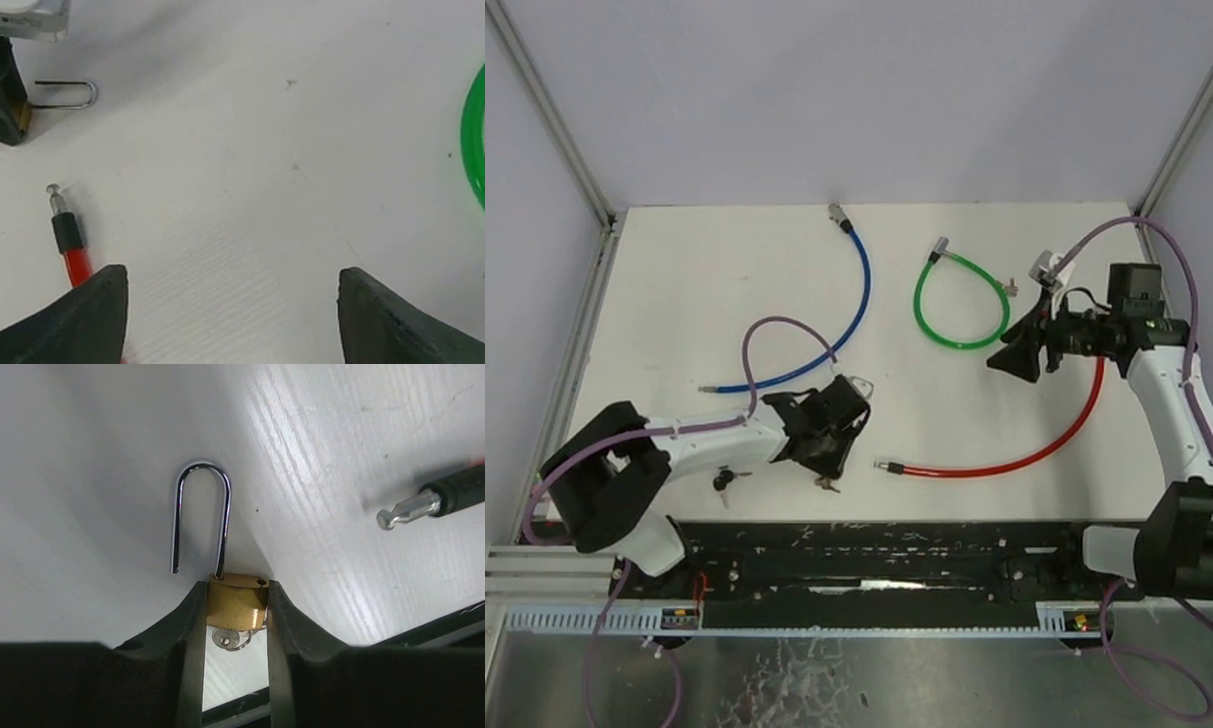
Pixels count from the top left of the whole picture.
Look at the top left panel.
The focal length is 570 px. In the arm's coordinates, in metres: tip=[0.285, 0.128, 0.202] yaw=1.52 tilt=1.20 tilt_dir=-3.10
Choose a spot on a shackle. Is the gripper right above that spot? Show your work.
Shackle: at (68, 94)
Spot straight below the gripper: (317, 344)
Error right in the picture: about -0.178 m
Error up in the picture: about 0.187 m
Picture right, in the arm's axes = (cos(yaw), sin(yaw)) = (cos(1.52), sin(1.52)) = (0.051, 0.999)
Picture up, in the arm's axes = (-sin(yaw), cos(yaw)) = (-0.999, 0.051)
Move = error right * picture right + error up * picture up = -0.178 * (0.051, 0.999) + 0.187 * (-0.999, 0.051) = (-0.196, -0.168) m
Goal = tip + move = (0.285, 0.128) + (-0.196, -0.168) = (0.089, -0.040) m
Distance to move = sqrt((-0.196)^2 + (-0.168)^2) = 0.258 m
Lined up (within 0.02 m)? 0.258 >= 0.02, so no
